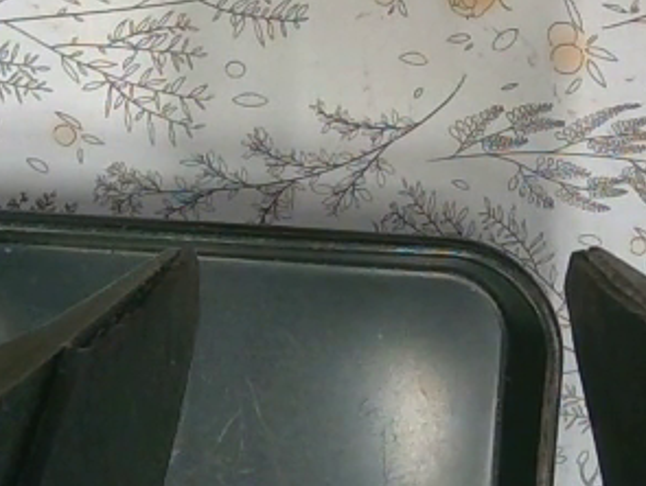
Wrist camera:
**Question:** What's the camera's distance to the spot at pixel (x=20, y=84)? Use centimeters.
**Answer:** The camera is 29.2 cm from the spot at pixel (x=20, y=84).

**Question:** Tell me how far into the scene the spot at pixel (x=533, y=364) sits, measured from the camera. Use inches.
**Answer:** About 10.9 in from the camera.

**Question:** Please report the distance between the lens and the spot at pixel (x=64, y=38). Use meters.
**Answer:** I'd estimate 0.287 m.

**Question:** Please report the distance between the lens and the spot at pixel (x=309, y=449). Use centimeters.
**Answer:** Looks like 30.6 cm.

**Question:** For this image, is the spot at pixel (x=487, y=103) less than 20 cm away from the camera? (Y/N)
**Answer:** N

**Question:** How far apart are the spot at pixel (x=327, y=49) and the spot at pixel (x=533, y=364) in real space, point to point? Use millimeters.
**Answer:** 123 mm

